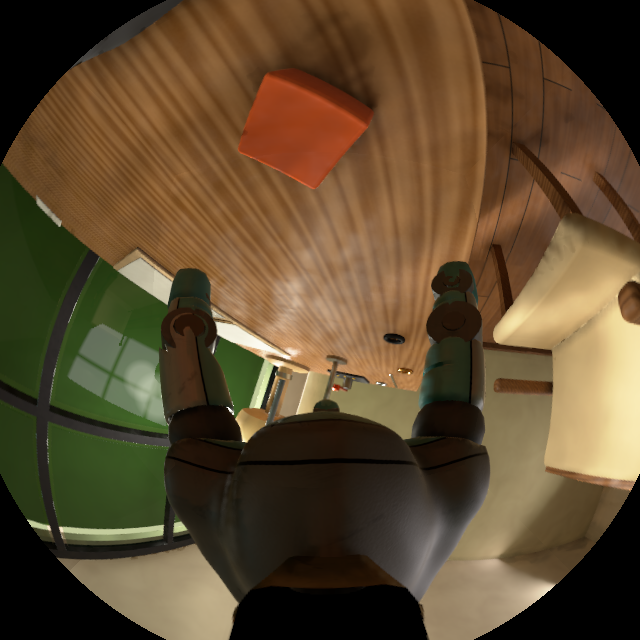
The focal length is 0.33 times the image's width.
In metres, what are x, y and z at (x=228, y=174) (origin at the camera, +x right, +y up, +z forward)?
(-0.070, 0.112, 0.128)

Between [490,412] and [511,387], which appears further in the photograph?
[490,412]

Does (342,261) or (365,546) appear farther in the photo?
(342,261)

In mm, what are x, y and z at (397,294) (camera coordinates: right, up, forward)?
(85, 28, 224)

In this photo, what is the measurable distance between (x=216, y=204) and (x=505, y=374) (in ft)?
8.99

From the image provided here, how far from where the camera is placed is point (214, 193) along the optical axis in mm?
148

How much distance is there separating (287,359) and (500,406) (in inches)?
90.82

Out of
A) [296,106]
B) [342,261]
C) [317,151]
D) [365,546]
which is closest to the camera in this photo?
[365,546]

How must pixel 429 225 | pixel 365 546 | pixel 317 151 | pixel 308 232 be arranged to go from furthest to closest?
pixel 308 232 > pixel 429 225 > pixel 317 151 > pixel 365 546

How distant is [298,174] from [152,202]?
0.667ft

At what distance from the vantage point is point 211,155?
111mm

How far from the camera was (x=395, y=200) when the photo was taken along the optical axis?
0.393 ft

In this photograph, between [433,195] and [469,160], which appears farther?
[433,195]

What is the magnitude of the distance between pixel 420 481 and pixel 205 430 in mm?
54

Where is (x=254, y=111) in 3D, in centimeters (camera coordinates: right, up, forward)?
(-2.9, 9.2, 5.9)

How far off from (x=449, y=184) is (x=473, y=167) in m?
0.02

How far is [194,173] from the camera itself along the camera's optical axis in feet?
0.42

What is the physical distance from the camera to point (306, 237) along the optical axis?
18.1cm

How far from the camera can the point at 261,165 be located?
11.7 cm

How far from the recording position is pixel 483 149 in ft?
0.21

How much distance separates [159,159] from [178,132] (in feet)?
0.14

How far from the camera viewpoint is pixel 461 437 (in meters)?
0.04

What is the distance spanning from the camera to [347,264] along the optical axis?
20.2cm
